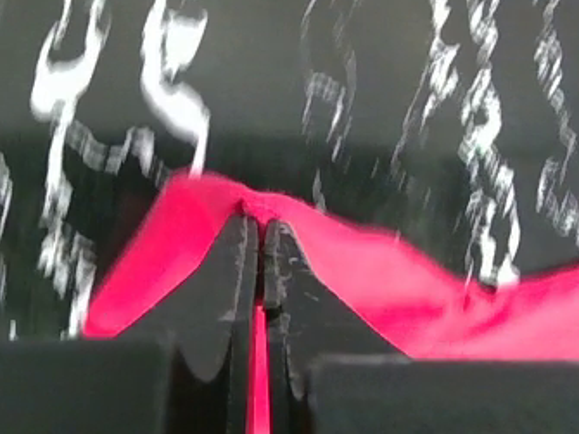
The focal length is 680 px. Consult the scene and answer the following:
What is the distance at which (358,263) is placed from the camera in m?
0.273

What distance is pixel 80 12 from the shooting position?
0.241m

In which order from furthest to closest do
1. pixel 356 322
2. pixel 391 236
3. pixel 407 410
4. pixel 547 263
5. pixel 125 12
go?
pixel 547 263 → pixel 391 236 → pixel 125 12 → pixel 356 322 → pixel 407 410

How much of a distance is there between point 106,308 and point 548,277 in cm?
19.3

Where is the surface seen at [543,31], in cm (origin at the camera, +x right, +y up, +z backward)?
(11.9, 8.7, -31.2)

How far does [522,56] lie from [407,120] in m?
0.070

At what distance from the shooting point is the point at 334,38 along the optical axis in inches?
10.83

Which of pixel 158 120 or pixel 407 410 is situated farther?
pixel 158 120

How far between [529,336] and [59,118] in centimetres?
21.3

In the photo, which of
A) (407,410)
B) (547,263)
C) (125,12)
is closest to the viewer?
(407,410)

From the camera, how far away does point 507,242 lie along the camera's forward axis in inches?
11.88

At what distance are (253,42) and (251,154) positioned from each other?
0.045 meters

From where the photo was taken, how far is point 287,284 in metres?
0.106

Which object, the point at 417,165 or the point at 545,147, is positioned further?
the point at 545,147

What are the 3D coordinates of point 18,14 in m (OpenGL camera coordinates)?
(-0.098, 0.073, -0.233)

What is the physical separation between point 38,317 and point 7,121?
6.9cm

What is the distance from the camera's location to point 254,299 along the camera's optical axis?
0.337ft

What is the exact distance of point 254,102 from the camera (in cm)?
26.3

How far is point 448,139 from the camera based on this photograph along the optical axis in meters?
0.293

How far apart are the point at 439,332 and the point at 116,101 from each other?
16.0cm

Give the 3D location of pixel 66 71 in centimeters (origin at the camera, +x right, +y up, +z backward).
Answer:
(-8.1, 5.3, -23.9)

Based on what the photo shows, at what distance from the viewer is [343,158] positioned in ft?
0.904

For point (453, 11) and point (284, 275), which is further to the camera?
point (453, 11)
